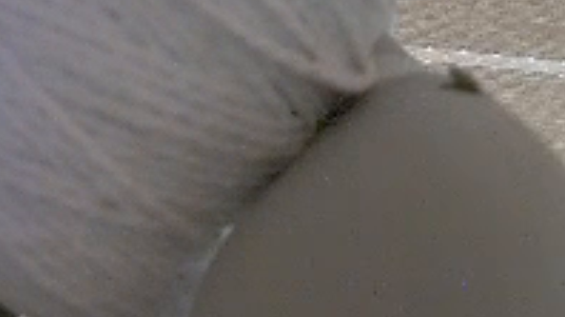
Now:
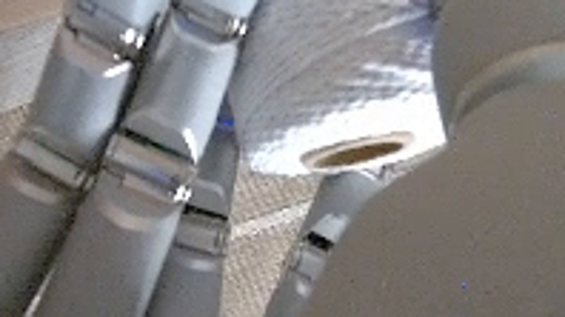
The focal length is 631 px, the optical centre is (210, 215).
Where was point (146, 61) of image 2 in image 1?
moved
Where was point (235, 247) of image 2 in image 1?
hidden
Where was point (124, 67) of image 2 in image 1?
moved
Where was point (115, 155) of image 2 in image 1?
moved
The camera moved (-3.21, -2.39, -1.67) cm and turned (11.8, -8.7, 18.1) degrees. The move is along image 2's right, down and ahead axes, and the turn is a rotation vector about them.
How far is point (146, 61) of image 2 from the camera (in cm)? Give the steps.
Match in image 1: it moved, so can't triangulate
Depth ≈ 10.6 cm
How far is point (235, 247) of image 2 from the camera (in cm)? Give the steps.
Match in image 1: hidden, so can't triangulate
Depth ≈ 54.9 cm
